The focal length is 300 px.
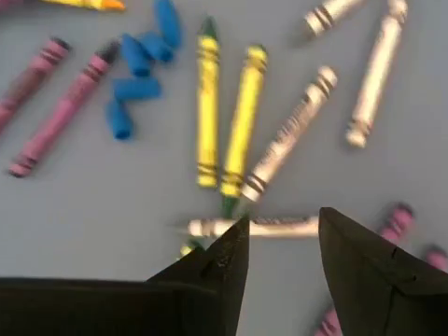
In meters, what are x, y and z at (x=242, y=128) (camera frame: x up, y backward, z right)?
(0.020, -0.156, 0.010)

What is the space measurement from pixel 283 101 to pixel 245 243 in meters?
0.098

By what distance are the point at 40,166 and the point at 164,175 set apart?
0.234ft

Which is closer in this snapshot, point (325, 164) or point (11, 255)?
point (325, 164)

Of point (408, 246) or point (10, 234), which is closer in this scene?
point (408, 246)

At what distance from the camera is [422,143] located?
148 millimetres

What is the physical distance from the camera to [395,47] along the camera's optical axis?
0.153m

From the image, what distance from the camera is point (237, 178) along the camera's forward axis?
0.506 feet

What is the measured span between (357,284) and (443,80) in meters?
0.135

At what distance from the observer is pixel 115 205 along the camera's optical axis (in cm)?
16.9

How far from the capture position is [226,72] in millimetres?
165

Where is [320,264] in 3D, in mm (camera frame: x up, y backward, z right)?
(-50, -151, 50)

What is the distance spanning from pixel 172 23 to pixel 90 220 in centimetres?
11.5

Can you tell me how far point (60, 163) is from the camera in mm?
175

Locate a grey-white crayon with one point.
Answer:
[252,226]

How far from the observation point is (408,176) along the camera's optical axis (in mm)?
148

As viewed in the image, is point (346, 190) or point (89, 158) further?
point (89, 158)

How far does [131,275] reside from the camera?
0.165 m
